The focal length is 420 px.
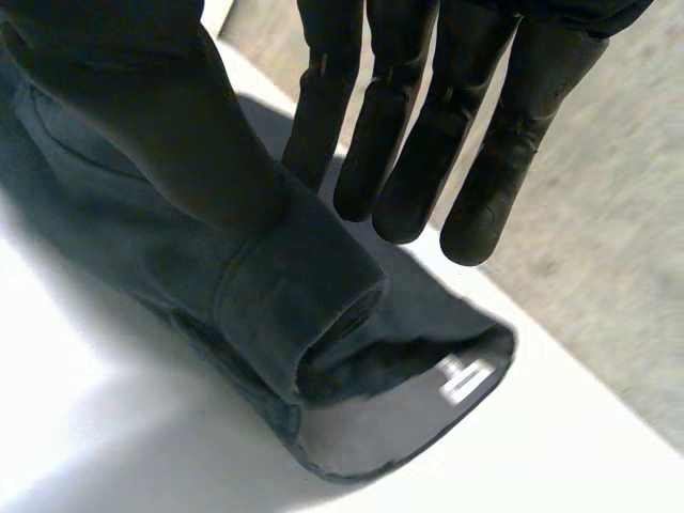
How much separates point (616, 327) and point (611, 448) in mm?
176

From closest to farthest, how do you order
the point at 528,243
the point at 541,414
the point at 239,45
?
the point at 541,414
the point at 528,243
the point at 239,45

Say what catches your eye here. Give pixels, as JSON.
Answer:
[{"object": "rolled waistband", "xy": [268, 290]}, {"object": "white label", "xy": [462, 376]}]

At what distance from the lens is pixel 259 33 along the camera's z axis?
837mm

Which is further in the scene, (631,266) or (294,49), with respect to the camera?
(294,49)

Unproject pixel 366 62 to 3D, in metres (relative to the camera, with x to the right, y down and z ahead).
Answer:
(0.048, -0.327, 0.721)

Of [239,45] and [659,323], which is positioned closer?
[659,323]

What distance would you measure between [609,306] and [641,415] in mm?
151

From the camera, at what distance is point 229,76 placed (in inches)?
27.28

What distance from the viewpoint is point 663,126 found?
0.522 meters

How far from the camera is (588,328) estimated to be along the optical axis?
1.928ft

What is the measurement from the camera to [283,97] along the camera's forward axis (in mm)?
790

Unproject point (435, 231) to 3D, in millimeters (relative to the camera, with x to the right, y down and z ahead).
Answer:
(157, -35, 682)

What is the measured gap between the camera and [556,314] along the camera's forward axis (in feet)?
1.992

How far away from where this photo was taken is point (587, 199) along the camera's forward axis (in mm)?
573

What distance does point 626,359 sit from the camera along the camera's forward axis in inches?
22.35

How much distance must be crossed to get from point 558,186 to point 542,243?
0.083m

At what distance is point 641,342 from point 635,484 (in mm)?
198
